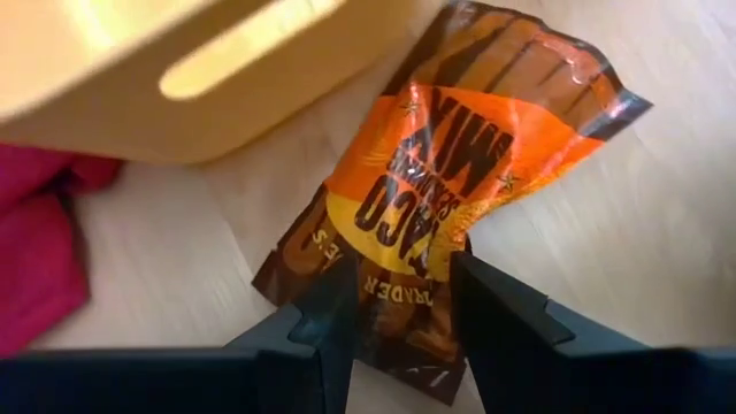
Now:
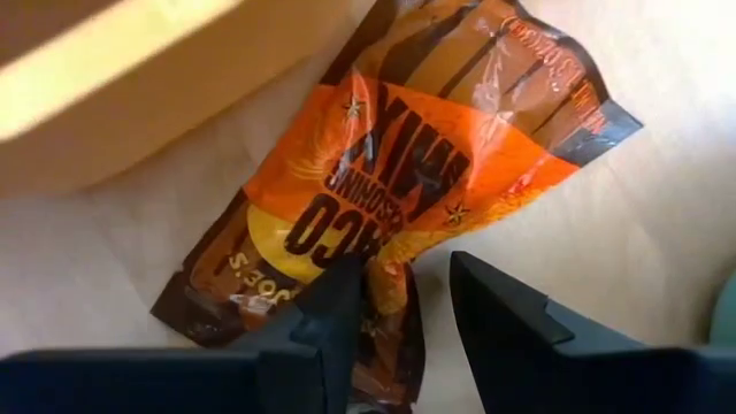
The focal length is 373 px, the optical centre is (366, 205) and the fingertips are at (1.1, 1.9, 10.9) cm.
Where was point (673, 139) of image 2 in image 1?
[707, 122]
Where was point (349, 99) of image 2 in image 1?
[407, 102]
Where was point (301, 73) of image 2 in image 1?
[371, 78]
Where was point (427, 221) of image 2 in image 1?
[483, 190]
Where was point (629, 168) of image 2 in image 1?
[663, 145]
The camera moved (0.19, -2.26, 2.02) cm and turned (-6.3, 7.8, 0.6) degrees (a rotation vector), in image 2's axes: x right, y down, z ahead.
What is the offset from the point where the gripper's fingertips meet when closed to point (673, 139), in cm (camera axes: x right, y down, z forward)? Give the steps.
Match in image 1: (707, 122)
Lens distortion: small
With the camera's turn undone = (707, 122) rotated by (6.3, -7.8, -0.6) degrees = (631, 86)
Disparity in y = 86 - 139 = -53 px
Pixels from centre = 86 - 205 = -119 px
Depth = (focal length × move down - pixels from centre × move ahead) / disparity = (373 × (-2.26) - (-119) × 2.02) / (-53) = (-842.98 - (-240.38)) / (-53) = -602.6 / (-53) = 11.4 cm
Right of the camera = (x - centre x) × depth / focal length = (673 - 366) × 11.4 / 373 = 9.4 cm
Down from the camera = (y - centre y) × depth / focal length = (139 - 205) × 11.4 / 373 = -2.0 cm
Offset = (right, down, depth) - fingertips = (9.4, -2.0, 11.4) - (1.1, 1.9, 10.9) = (8.3, -3.9, 0.5) cm
Between the fingers? no
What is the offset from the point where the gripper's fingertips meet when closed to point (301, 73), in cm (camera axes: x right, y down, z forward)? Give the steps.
Match in image 1: (371, 78)
Lens distortion: small
With the camera's turn undone = (371, 78) rotated by (6.3, -7.8, -0.6) degrees = (317, 29)
Disparity in y = 29 - 73 = -44 px
Pixels from centre = 29 - 205 = -176 px
Depth = (focal length × move down - pixels from centre × move ahead) / disparity = (373 × (-2.26) - (-176) × 2.02) / (-44) = (-842.98 - (-355.52)) / (-44) = -487.46 / (-44) = 11.1 cm
Right of the camera = (x - centre x) × depth / focal length = (301 - 366) × 11.1 / 373 = -1.9 cm
Down from the camera = (y - centre y) × depth / focal length = (73 - 205) × 11.1 / 373 = -3.9 cm
Offset = (right, down, depth) - fingertips = (-1.9, -3.9, 11.1) - (1.1, 1.9, 10.9) = (-3.0, -5.8, 0.2) cm
Between the fingers? no
